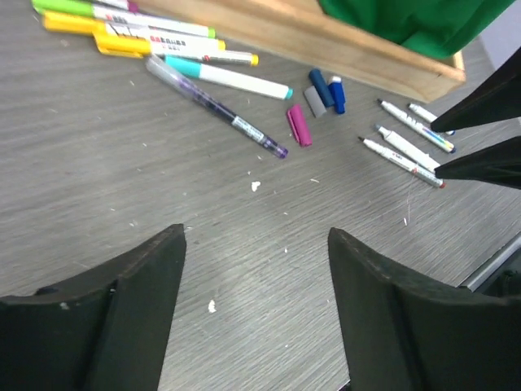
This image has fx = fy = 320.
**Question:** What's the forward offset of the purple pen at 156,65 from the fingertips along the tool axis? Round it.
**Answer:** Roughly 16 centimeters

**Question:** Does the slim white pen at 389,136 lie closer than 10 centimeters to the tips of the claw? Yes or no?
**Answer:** No

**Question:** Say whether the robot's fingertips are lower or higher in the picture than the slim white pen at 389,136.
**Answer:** Lower

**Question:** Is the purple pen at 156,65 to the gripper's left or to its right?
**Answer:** Left

